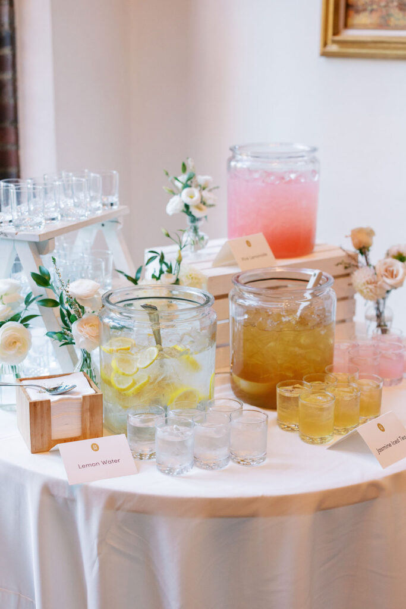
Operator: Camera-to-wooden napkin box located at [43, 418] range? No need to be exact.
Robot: 1.7 metres
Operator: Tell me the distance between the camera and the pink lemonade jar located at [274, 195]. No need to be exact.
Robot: 2.3 metres
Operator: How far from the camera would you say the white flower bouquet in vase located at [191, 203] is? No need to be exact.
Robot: 2.3 metres
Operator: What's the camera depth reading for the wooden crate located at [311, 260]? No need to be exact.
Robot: 2.3 metres
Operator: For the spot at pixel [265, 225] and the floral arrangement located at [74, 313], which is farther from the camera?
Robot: The spot at pixel [265, 225]
